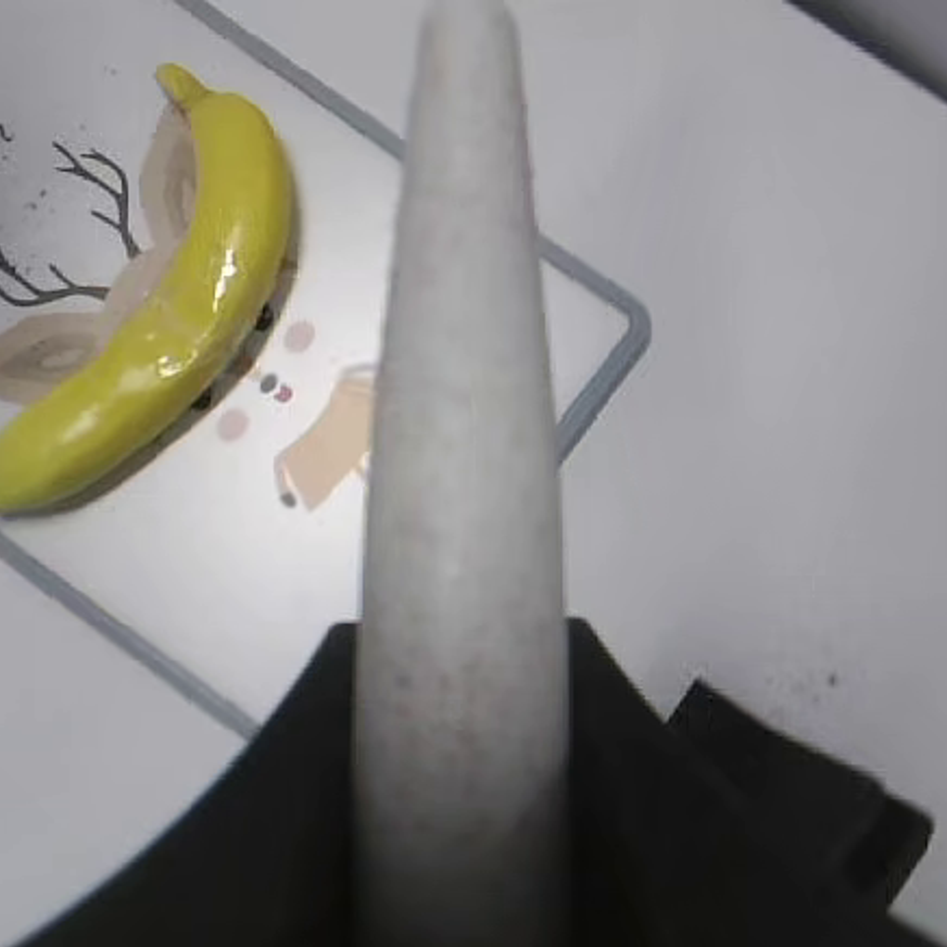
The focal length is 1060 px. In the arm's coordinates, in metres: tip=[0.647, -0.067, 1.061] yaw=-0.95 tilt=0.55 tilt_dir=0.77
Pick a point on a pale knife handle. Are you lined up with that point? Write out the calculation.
Pale knife handle: pixel (463, 435)
Where the gripper would land: (463, 704)
Error right in the picture: about 0.003 m
Error up in the picture: about 0.025 m
Picture right, in the arm's axes = (cos(yaw), sin(yaw)) = (cos(-0.95), sin(-0.95)) = (0.582, -0.813)
Picture up, in the arm's axes = (-sin(yaw), cos(yaw)) = (0.813, 0.582)
Move = error right * picture right + error up * picture up = 0.003 * (0.582, -0.813) + 0.025 * (0.813, 0.582) = (0.022, 0.012) m
Target = tip + move = (0.647, -0.067) + (0.022, 0.012) = (0.669, -0.055) m
Length of the move = sqrt(0.022^2 + 0.012^2) = 0.025 m
Lined up (within 0.02 m)? 0.025 >= 0.02, so no
